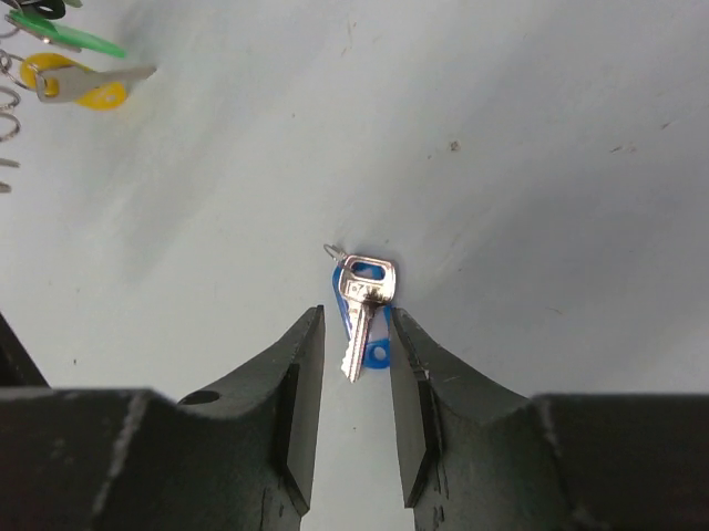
Q: Would nudging the camera leftward bring the yellow-tagged key at pixel [106, 96] closer to the middle of the view?
A: yes
Q: If this photo were flipped top to bottom, which half would the yellow-tagged key at pixel [106, 96] appear in, left or right?
A: left
